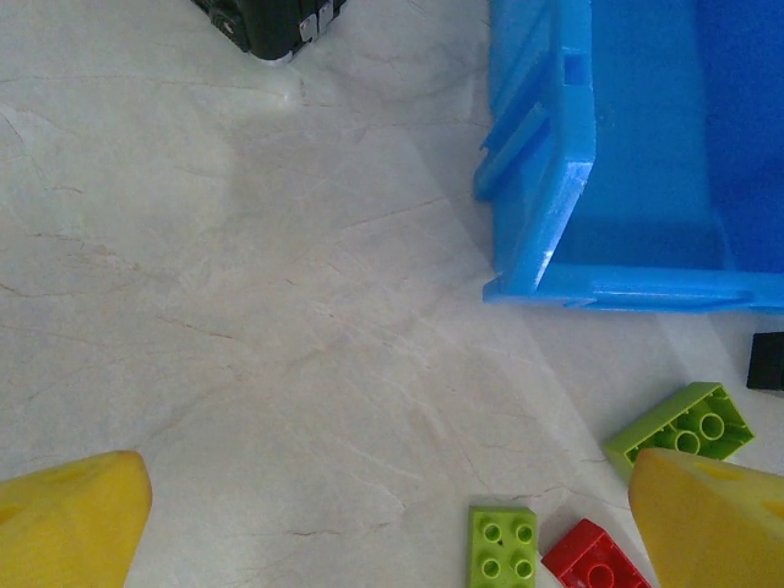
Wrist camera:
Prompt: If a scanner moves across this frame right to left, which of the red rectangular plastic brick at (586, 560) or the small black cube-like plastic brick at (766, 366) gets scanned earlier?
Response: the small black cube-like plastic brick

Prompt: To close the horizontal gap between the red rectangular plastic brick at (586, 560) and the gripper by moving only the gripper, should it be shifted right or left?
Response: right

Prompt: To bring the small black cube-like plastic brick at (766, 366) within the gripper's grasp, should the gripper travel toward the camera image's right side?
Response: yes

